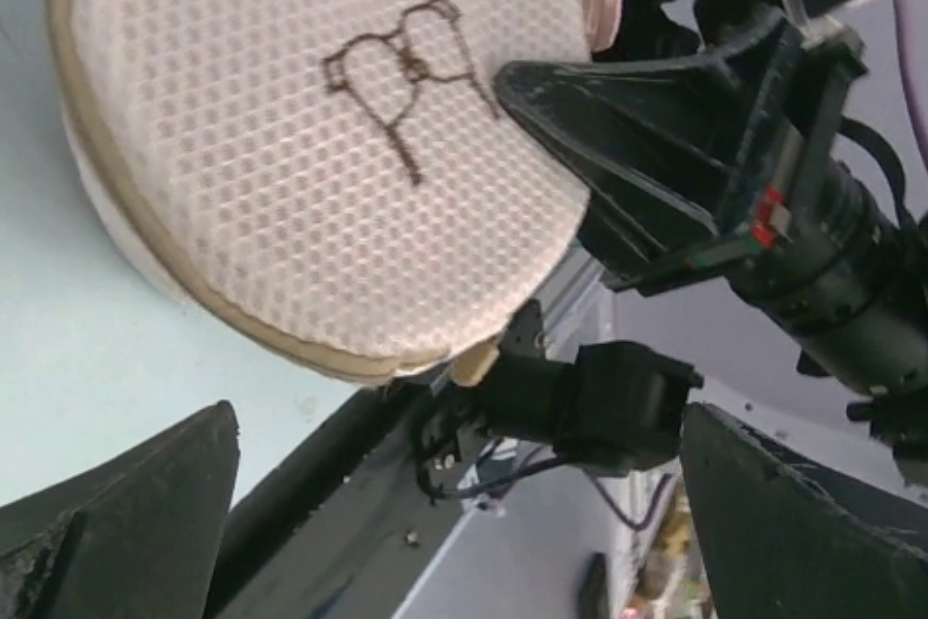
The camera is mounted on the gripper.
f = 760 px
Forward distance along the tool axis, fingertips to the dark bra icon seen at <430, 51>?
The dark bra icon seen at <430, 51> is 11.0 cm ahead.
